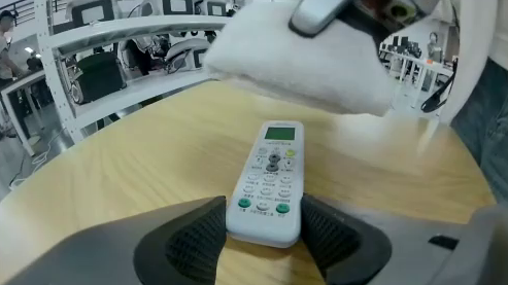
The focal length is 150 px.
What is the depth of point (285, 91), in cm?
11.6
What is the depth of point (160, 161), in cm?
16.2
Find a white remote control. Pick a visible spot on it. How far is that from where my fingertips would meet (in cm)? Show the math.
Where the fingertips would meet: at (272, 194), depth ≈ 11.0 cm
White remote control: at (267, 181), depth ≈ 10.2 cm
Ahead = object depth − fingertip depth = 10.2 − 11.0 = -0.8 cm
Right of the fingertips ≈ -0.4 cm
Down from the fingertips ≈ -1.3 cm
Straight-line distance = √(ahead² + right² + down²) = √((-0.8)² + (-0.4)² + (-1.3)²) = 1.6 cm
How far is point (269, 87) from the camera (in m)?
0.118
